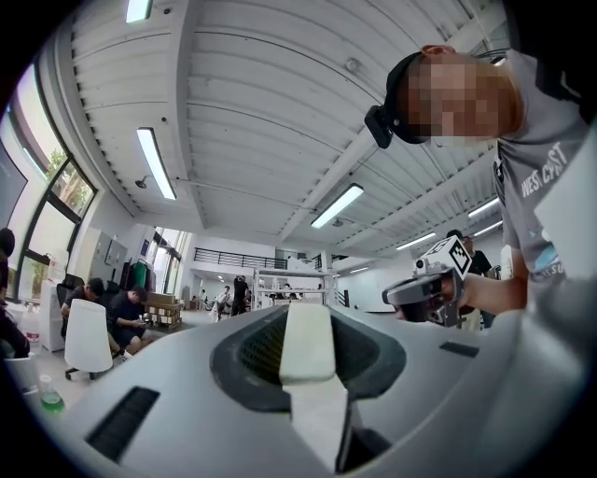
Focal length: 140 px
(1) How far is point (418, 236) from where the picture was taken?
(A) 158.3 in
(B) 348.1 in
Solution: A
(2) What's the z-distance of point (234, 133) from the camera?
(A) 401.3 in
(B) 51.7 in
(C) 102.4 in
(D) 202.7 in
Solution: B
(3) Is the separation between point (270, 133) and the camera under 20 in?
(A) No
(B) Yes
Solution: A
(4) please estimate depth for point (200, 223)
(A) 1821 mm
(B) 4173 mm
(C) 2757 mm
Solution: C
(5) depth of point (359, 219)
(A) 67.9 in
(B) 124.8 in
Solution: B
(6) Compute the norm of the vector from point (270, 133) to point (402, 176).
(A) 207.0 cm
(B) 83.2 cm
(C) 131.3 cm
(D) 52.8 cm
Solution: A
